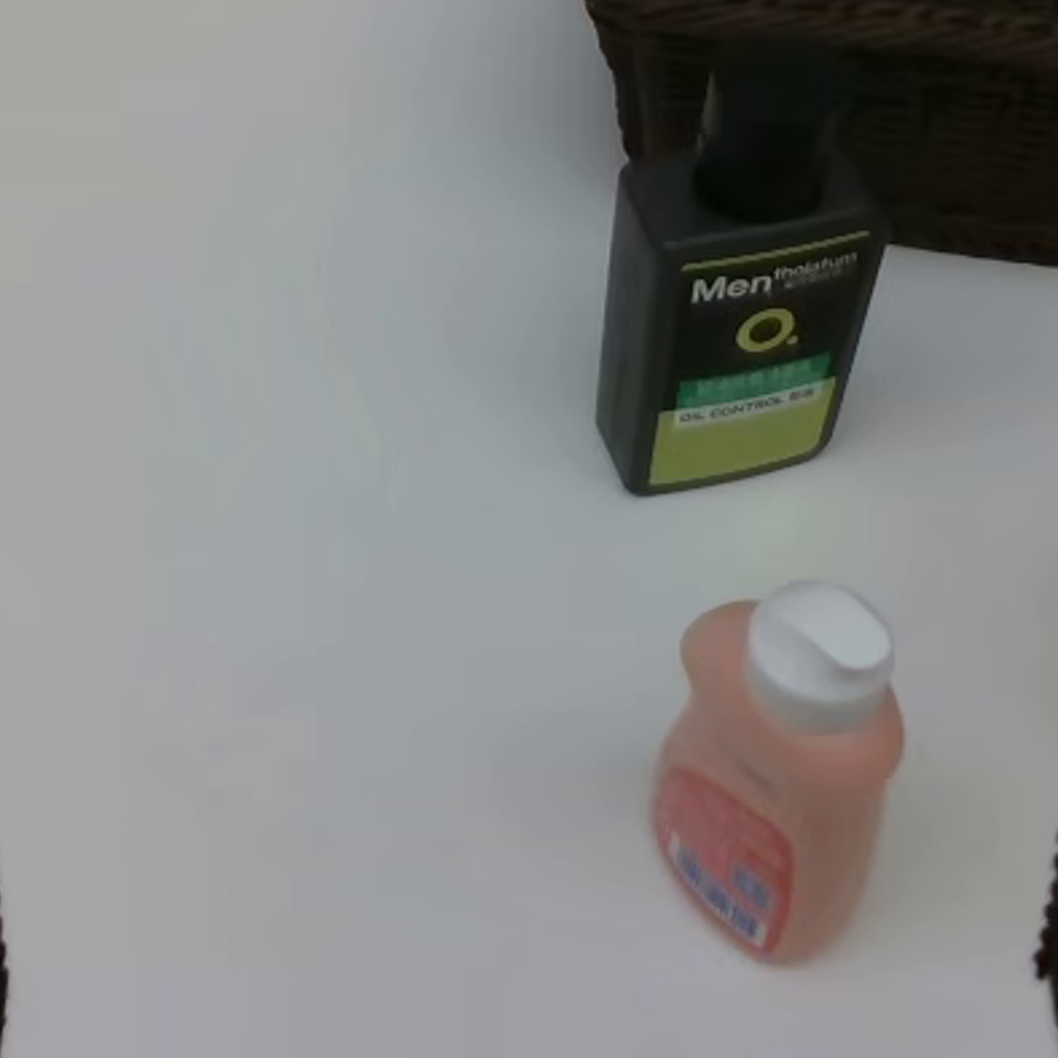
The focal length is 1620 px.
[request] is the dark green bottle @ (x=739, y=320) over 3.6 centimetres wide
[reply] Yes
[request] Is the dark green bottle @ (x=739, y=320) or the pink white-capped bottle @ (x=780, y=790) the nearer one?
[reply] pink white-capped bottle
